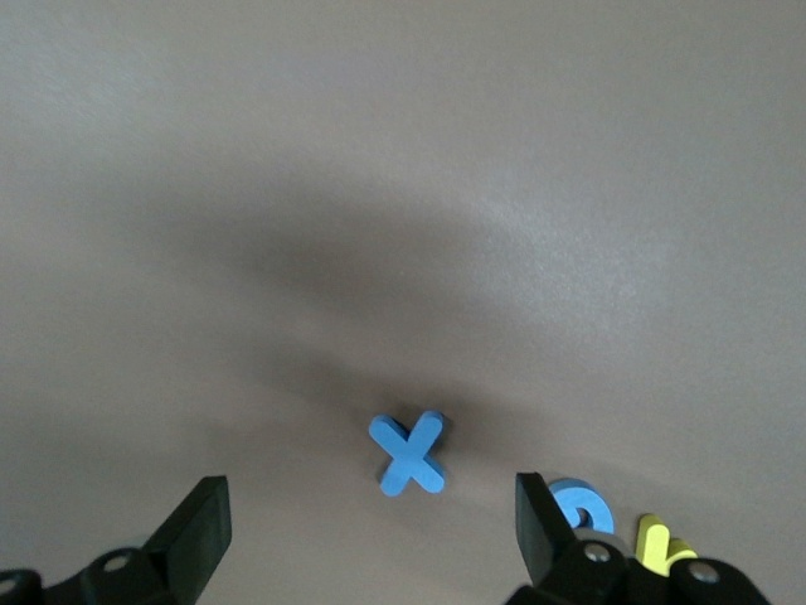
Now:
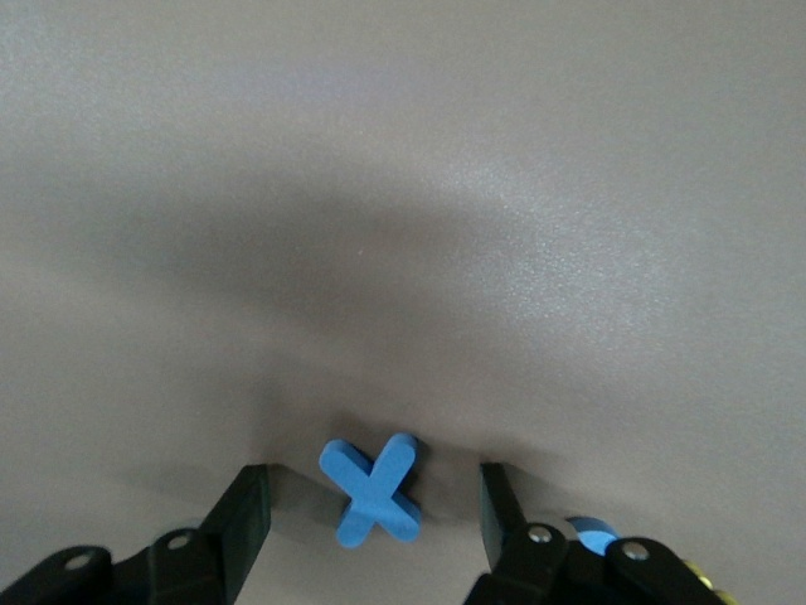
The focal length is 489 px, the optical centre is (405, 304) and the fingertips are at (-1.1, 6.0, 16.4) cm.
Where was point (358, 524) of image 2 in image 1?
[397, 479]
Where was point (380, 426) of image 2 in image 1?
[412, 399]
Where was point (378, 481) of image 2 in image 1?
[413, 446]
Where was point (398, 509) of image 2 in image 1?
[429, 468]
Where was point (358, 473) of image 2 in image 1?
[398, 439]
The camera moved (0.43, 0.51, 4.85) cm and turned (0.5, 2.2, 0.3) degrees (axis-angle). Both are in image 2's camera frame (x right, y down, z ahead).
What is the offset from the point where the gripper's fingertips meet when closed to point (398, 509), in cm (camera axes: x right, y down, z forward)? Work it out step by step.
Same point in image 1: (429, 468)
Lens distortion: small
With the camera's turn undone = (429, 468) rotated by (-0.5, -2.2, -0.3) degrees = (411, 472)
Disparity in y = 472 - 509 = -37 px
Pixels from centre = 472 - 304 = 168 px
Depth = (focal length · move down - pixels from centre · move ahead) / disparity = (489 · 0.51 - 168 · 4.85) / (-37) = (249.39 - 814.8) / (-37) = -565.41 / (-37) = 15.3 cm
Right of the camera = (x - centre x) · depth / focal length = (398 - 405) · 15.3 / 489 = -0.2 cm
Down from the camera = (y - centre y) · depth / focal length = (509 - 304) · 15.3 / 489 = 6.4 cm
From the fingertips = (right, down, depth) - fingertips = (-0.2, 6.4, 15.3) - (-1.1, 6.0, 16.4) = (0.9, 0.4, -1.1) cm
If I closed now, would that point be between the fingertips? yes
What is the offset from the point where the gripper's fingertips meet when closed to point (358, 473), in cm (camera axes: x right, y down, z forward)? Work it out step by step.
Same point in image 1: (398, 439)
Lens distortion: small
With the camera's turn undone = (398, 439) rotated by (-0.5, -2.2, -0.3) degrees = (380, 444)
Disparity in y = 444 - 473 = -29 px
Pixels from centre = 444 - 304 = 140 px
Depth = (focal length · move down - pixels from centre · move ahead) / disparity = (489 · 0.51 - 140 · 4.85) / (-29) = (249.39 - 679) / (-29) = -429.61 / (-29) = 14.8 cm
Right of the camera = (x - centre x) · depth / focal length = (358 - 405) · 14.8 / 489 = -1.4 cm
Down from the camera = (y - centre y) · depth / focal length = (473 - 304) · 14.8 / 489 = 5.1 cm
From the fingertips = (right, down, depth) - fingertips = (-1.4, 5.1, 14.8) - (-1.1, 6.0, 16.4) = (-0.3, -0.9, -1.6) cm
If I closed now, would that point be between the fingertips? maybe
